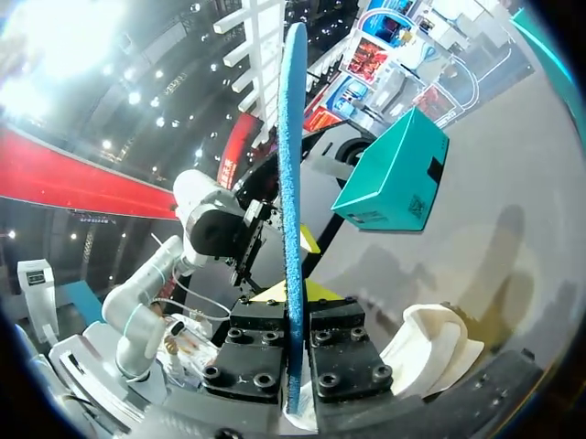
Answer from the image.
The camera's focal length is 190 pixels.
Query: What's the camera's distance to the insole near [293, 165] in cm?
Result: about 7.4 cm
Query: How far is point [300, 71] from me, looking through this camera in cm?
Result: about 6.7 cm
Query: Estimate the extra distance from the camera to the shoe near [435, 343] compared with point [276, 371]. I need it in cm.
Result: about 6.0 cm
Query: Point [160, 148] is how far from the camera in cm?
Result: about 442.1 cm
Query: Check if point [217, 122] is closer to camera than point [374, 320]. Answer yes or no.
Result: no
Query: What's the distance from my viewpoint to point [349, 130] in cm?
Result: about 281.2 cm
